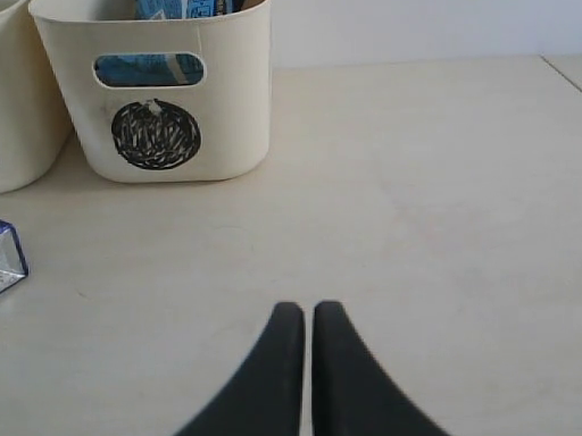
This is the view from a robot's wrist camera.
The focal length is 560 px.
I'm wondering how far point (x=91, y=147) is from point (x=495, y=403). Report lengths in centimetres. -> about 34.9 centimetres
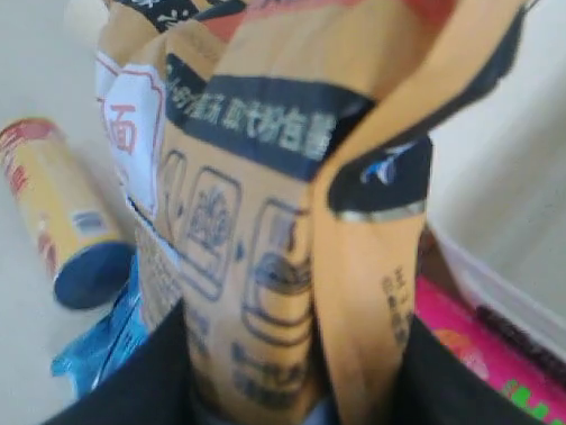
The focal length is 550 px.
I'm wondering how far point (x=511, y=391) is from point (x=476, y=407). Report lengths in centimetres. -> about 23.5 centimetres
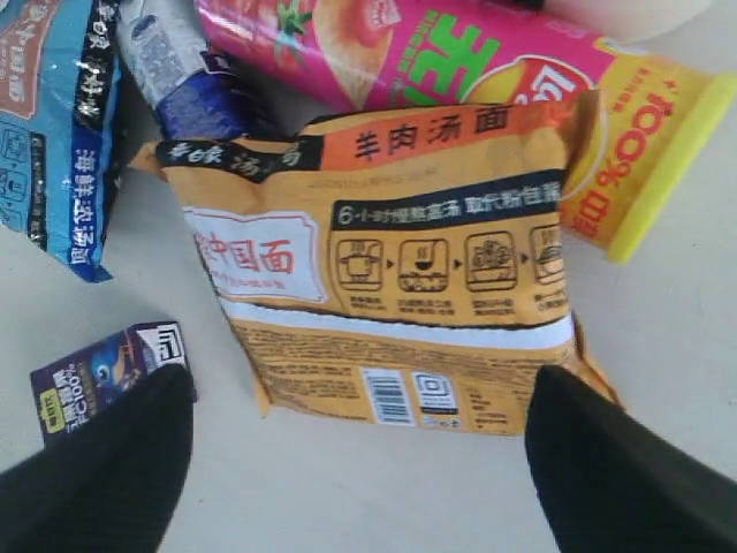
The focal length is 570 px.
I'm wondering how far point (x=306, y=318) is from point (x=428, y=234). Report lengths in centimetres. -> about 5.9 centimetres
